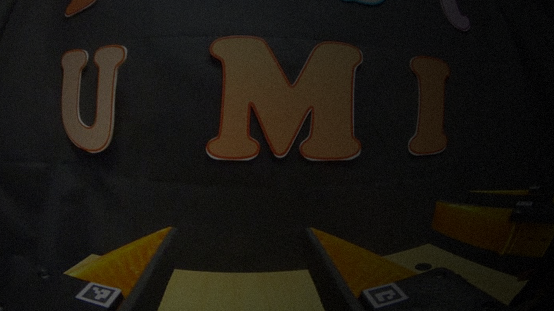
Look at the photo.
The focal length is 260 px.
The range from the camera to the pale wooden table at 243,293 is 56.3 cm.
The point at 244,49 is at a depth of 52.6 cm.
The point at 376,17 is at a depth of 56.5 cm.
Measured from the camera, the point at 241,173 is 59.4 cm away.
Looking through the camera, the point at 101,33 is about 47.3 cm away.
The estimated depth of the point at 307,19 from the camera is 54.9 cm.
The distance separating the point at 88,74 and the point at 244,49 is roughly 42.4 cm.
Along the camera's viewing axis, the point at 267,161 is 59.3 cm out.
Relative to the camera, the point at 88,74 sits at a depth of 48.8 cm.
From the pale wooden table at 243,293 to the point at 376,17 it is 91.2 cm.
